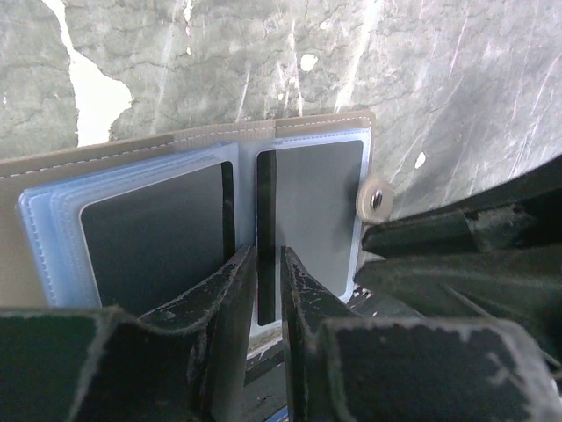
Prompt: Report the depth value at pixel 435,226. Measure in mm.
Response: That's 153 mm.

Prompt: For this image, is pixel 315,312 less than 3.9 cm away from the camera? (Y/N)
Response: N

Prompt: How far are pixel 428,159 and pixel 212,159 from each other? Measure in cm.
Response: Around 15.1 cm.

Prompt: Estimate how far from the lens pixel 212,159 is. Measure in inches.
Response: It's about 4.7 in away.

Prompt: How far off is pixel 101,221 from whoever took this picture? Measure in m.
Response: 0.096 m or so.

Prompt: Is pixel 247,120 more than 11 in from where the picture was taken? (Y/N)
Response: N

